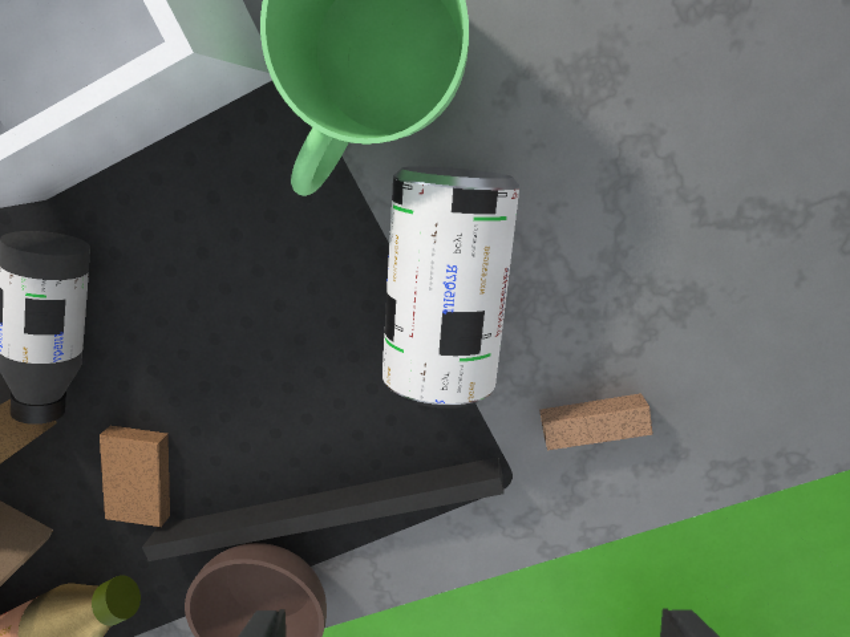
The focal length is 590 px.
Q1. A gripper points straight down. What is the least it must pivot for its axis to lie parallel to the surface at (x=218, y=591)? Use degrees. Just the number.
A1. 43

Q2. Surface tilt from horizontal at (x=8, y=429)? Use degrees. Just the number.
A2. 90

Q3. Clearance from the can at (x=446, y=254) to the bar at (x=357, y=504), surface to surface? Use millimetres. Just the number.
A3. 65

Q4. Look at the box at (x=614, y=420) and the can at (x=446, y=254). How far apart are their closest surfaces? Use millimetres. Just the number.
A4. 45

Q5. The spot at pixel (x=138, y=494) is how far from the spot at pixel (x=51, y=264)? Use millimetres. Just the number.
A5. 170

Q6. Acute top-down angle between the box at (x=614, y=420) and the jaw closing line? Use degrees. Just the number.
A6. 12

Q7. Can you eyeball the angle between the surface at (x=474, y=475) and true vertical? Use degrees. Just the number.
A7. 1

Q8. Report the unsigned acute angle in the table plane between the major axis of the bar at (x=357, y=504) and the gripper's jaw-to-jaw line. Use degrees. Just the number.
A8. 15

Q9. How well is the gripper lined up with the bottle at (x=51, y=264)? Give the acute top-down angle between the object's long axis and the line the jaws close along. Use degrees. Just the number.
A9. 75

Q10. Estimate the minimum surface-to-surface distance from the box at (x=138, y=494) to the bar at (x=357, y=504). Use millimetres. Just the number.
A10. 6

